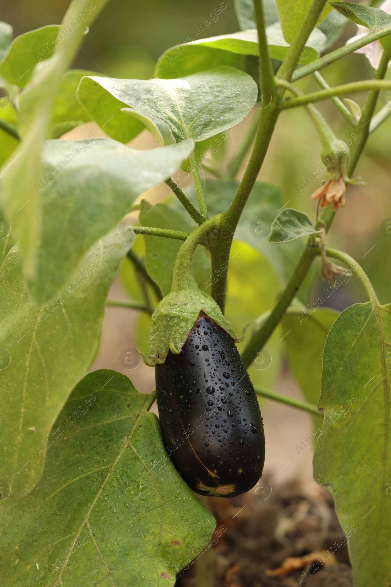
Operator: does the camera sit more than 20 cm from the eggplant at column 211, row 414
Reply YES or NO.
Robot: YES.
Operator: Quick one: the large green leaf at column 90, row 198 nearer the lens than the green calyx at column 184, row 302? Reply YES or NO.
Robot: YES.
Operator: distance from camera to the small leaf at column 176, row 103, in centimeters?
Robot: 44.6
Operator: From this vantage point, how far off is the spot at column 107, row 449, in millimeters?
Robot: 441
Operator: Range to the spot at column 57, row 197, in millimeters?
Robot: 342
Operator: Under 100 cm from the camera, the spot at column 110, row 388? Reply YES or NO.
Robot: YES.
